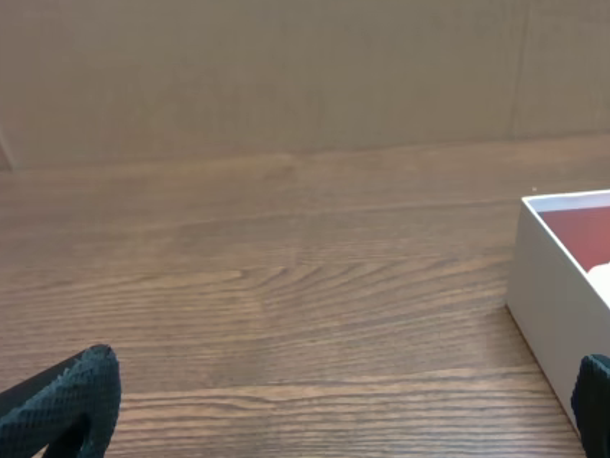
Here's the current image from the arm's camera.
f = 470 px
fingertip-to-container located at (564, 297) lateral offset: Right: 121 millimetres.
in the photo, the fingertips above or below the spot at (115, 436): Above.
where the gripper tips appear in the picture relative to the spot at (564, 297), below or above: Below.
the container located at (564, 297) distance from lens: 261 millimetres.
